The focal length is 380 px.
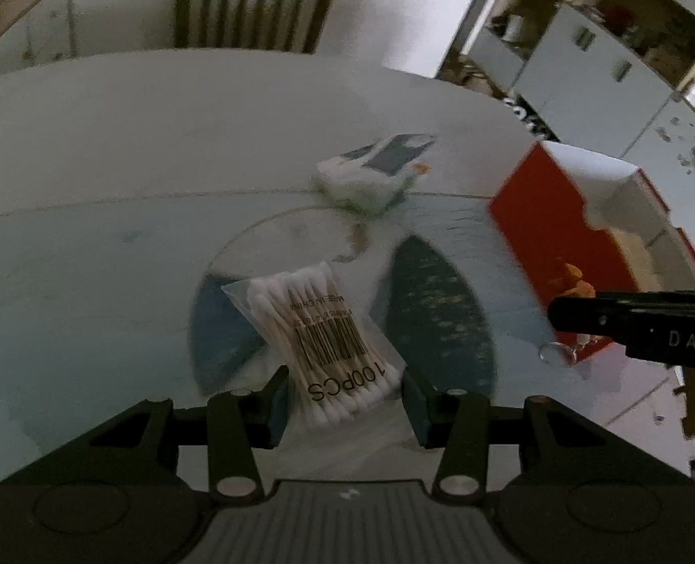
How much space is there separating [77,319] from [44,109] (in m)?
0.31

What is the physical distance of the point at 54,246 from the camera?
0.24 meters

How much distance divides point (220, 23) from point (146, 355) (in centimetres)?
108.9

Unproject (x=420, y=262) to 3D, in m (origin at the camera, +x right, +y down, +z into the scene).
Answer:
(0.066, -0.018, 0.340)

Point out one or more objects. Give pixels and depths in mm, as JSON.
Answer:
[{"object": "red box", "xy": [551, 230], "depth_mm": 335}]

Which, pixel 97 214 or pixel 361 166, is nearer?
pixel 97 214

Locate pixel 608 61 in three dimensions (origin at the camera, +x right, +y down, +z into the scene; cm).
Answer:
(150.7, -127.4, 151.4)

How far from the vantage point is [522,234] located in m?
0.37

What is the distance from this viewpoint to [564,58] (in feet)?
5.93

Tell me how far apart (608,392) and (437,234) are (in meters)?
0.26

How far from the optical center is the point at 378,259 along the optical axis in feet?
1.08

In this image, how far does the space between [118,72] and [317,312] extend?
0.47 meters

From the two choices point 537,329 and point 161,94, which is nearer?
point 537,329

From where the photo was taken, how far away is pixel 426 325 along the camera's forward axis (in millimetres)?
306

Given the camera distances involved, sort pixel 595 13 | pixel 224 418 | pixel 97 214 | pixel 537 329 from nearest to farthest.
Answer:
pixel 224 418 < pixel 97 214 < pixel 537 329 < pixel 595 13

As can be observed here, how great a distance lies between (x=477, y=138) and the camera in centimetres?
50.4

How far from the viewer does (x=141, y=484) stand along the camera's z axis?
0.06 meters

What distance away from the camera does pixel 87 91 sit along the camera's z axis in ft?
1.14
